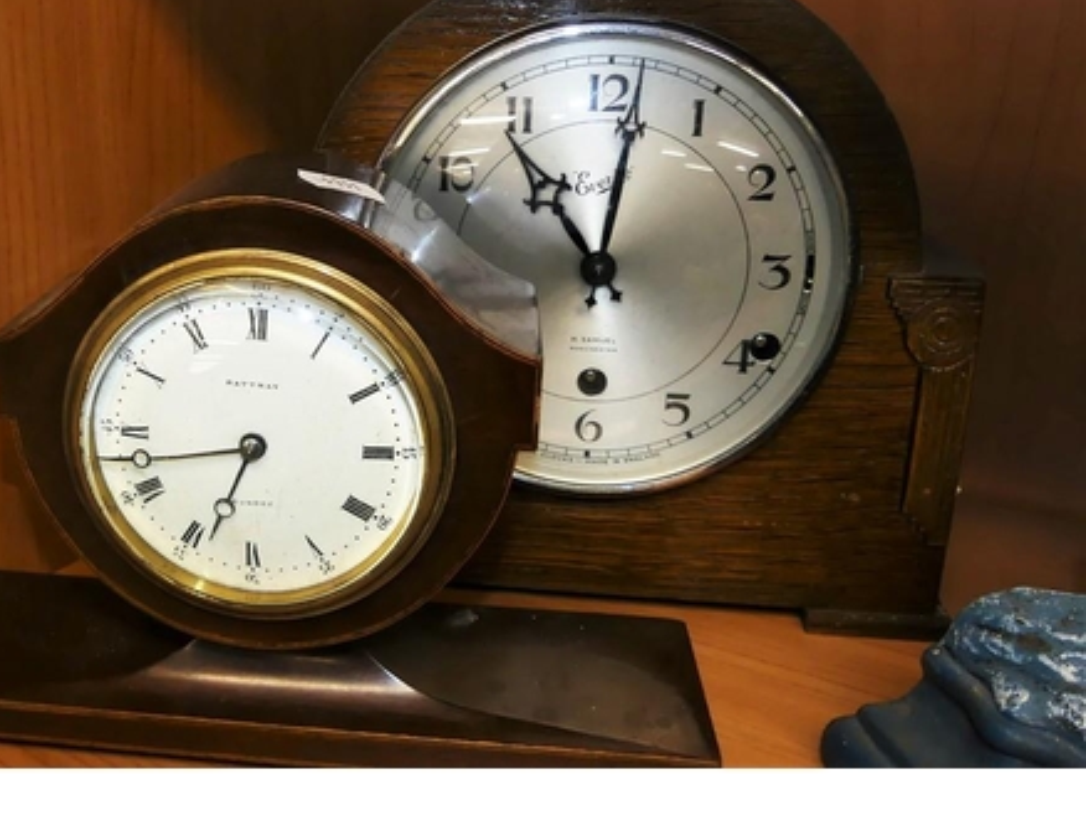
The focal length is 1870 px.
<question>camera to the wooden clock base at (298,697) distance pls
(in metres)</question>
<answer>It's about 0.508 metres away.</answer>
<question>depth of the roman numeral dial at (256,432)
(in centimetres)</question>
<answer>49.9 centimetres, roughly.</answer>
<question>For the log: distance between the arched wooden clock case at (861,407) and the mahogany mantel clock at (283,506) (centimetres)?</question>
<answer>Approximately 17.3 centimetres.</answer>
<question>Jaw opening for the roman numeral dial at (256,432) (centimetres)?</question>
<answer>Just about 9.3 centimetres.</answer>
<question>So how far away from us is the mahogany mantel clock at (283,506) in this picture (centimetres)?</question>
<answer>50.3 centimetres, roughly.</answer>
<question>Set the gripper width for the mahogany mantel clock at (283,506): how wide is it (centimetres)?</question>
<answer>Somewhere near 19.3 centimetres.</answer>
